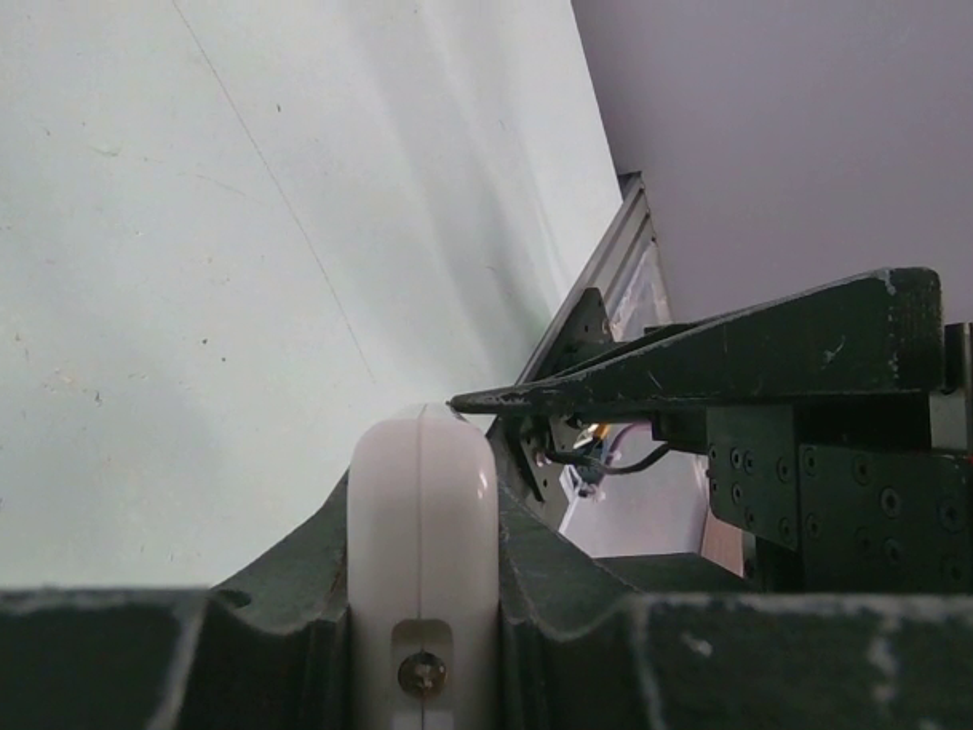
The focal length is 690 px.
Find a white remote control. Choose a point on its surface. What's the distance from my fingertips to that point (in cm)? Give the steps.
Where the fingertips would meet: at (432, 472), depth ≈ 14.9 cm
White remote control: at (420, 481), depth ≈ 7.8 cm
Forward = object depth − fingertip depth = 7.8 − 14.9 = -7.1 cm
Right of the fingertips ≈ -0.1 cm
Down from the fingertips ≈ -0.8 cm
Distance = √(forward² + right² + down²) = √((-7.1)² + (-0.1)² + (-0.8)²) = 7.1 cm
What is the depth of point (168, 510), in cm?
25.2
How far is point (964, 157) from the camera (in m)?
0.59
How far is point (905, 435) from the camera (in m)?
0.14
